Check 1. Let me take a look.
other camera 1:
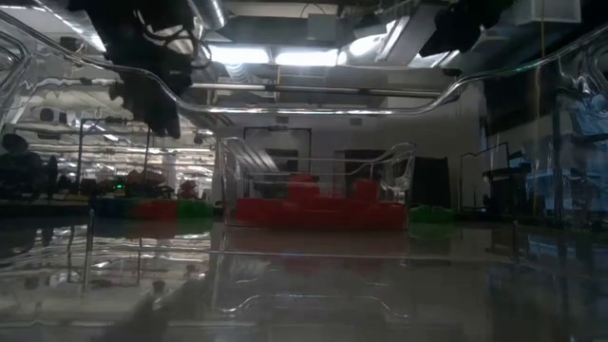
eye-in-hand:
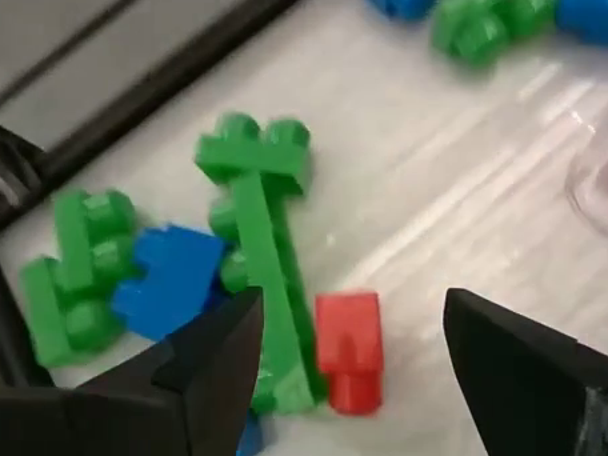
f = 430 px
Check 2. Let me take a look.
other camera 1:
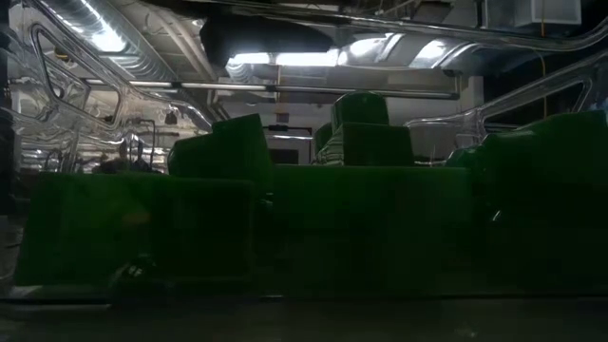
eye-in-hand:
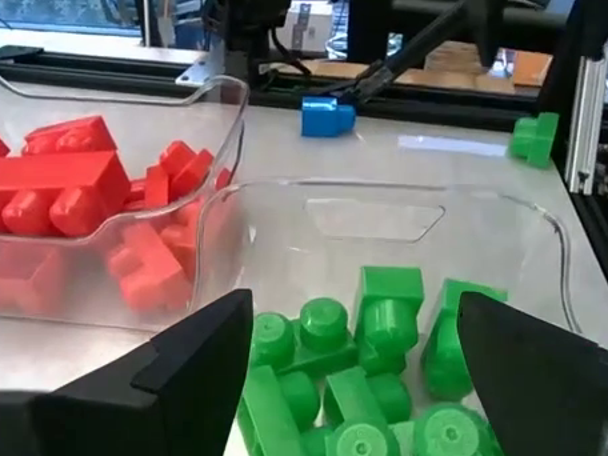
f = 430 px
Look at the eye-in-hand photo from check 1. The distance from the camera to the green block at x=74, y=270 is 24.1 centimetres.
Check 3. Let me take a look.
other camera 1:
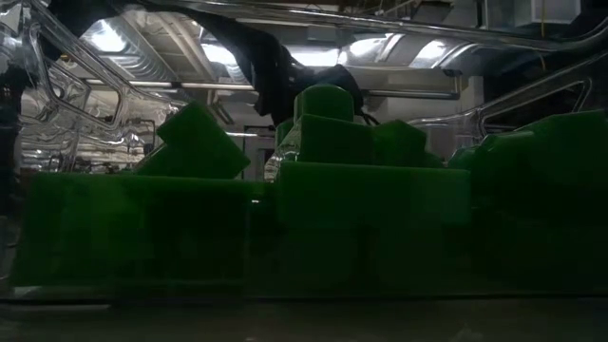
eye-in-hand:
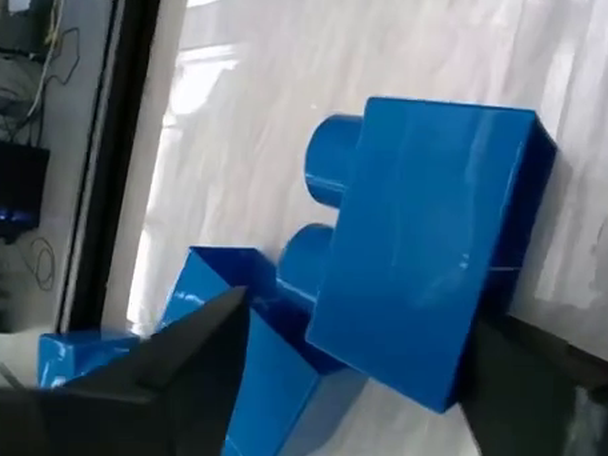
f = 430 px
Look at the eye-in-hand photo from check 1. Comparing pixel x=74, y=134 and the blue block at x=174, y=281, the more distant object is pixel x=74, y=134.
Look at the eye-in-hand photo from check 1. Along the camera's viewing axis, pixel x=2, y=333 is 25.8 centimetres out.
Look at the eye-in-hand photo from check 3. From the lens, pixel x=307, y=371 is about 10.4 centimetres away.
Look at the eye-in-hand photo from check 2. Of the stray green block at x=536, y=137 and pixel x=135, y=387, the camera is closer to pixel x=135, y=387.
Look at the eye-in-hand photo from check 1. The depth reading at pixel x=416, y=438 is 21.6 centimetres.
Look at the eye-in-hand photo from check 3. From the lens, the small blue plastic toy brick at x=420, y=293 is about 8.5 centimetres away.
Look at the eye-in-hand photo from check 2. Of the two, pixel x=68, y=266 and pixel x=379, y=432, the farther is pixel x=68, y=266.
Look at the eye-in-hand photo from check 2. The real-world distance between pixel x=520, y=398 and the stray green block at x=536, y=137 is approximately 42.6 centimetres.
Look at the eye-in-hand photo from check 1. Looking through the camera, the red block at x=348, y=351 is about 20.2 centimetres away.
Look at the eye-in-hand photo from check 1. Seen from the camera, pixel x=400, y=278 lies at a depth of 24.2 centimetres.
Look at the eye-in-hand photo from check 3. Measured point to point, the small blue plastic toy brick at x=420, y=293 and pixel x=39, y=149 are 277.1 centimetres apart.
